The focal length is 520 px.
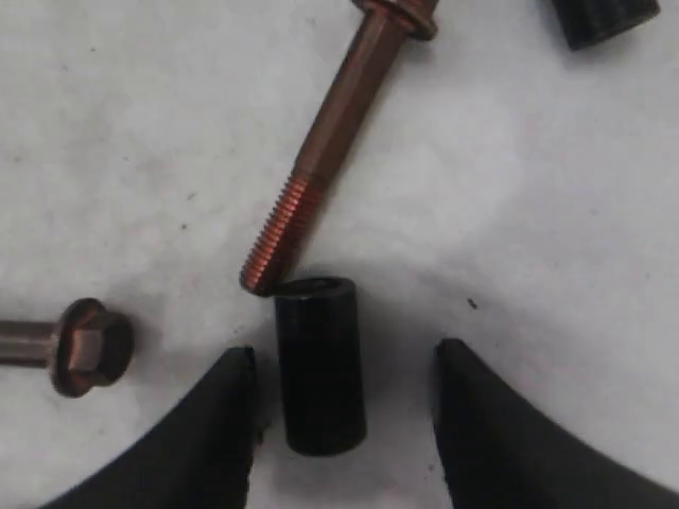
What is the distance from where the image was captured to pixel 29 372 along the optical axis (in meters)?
0.130

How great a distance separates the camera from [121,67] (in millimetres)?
124

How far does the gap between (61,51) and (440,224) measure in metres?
0.099

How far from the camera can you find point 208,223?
0.128 meters

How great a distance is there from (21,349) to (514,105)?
129 millimetres

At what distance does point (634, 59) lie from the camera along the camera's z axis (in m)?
0.131

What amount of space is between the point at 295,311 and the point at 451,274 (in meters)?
0.044

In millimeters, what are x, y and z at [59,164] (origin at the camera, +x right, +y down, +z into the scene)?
(-68, -16, 125)

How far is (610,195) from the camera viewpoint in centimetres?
13.4

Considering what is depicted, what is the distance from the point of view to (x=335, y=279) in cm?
12.4

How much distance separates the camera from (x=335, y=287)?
117 millimetres

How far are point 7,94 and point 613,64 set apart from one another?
5.76 inches

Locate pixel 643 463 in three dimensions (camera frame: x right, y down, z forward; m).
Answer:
(0.081, 0.063, 0.142)

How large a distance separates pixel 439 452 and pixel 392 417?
0.017 meters

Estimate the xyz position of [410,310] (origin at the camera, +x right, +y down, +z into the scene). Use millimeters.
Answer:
(17, 20, 134)

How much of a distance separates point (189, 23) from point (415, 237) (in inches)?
2.94

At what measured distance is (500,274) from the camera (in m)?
0.134

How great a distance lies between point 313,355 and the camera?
11.2 centimetres
